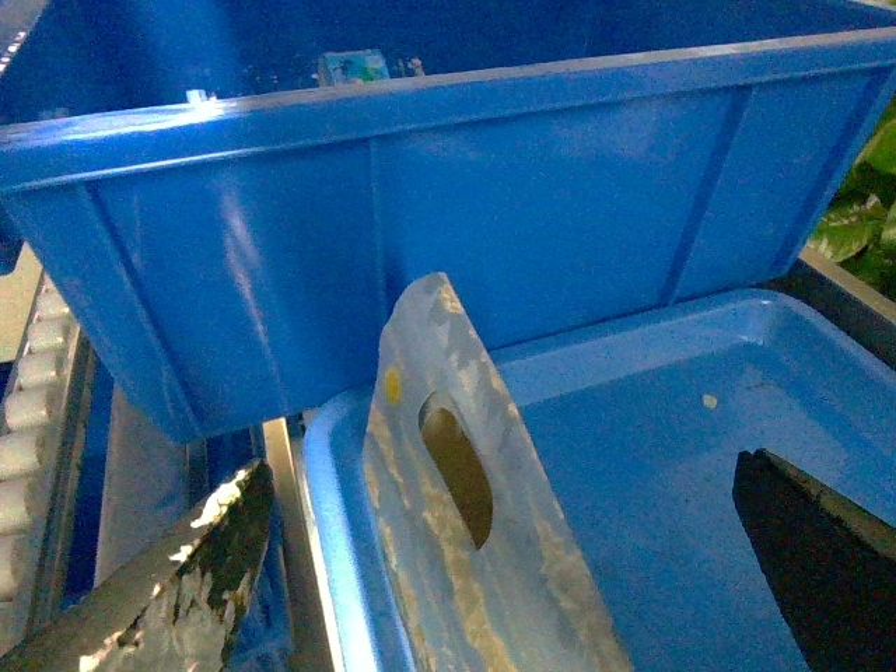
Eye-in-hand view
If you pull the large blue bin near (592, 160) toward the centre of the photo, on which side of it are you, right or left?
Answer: left
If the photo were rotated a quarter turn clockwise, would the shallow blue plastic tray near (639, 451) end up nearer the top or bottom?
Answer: bottom
